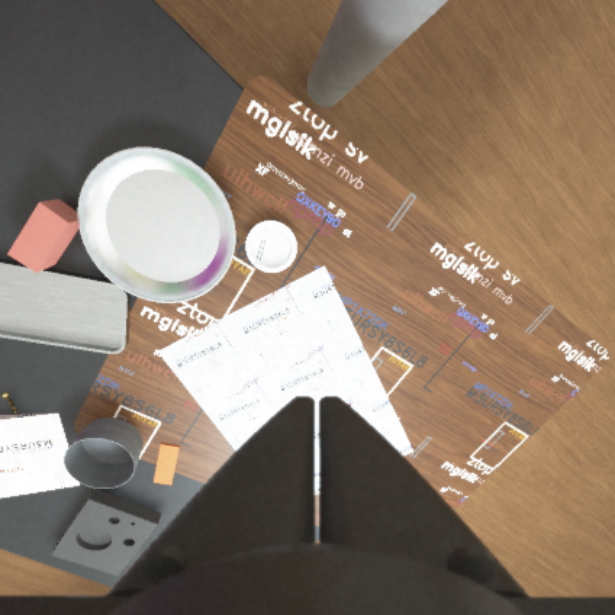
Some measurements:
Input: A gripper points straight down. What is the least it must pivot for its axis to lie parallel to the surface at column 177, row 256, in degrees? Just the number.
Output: 90
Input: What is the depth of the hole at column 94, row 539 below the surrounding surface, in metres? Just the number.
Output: 0.009
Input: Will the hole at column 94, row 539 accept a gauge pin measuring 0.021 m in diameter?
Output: yes
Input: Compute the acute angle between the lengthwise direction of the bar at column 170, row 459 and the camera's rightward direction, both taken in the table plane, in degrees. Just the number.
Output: 73
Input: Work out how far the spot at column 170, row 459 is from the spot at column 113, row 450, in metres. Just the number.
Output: 0.069
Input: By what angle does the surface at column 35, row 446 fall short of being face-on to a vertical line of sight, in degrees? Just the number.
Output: 10
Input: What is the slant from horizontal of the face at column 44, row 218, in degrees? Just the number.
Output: 1
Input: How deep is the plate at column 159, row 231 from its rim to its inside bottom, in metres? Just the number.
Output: 0.017
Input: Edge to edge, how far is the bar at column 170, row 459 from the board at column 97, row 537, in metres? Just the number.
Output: 0.050
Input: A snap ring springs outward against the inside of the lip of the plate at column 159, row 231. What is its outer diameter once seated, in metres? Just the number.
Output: 0.137
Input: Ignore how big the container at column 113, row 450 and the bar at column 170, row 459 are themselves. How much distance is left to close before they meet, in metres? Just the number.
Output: 0.021
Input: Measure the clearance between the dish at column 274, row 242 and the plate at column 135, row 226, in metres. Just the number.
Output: 0.011
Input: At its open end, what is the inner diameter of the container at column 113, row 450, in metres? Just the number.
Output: 0.074
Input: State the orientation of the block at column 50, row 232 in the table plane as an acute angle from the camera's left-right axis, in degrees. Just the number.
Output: 48
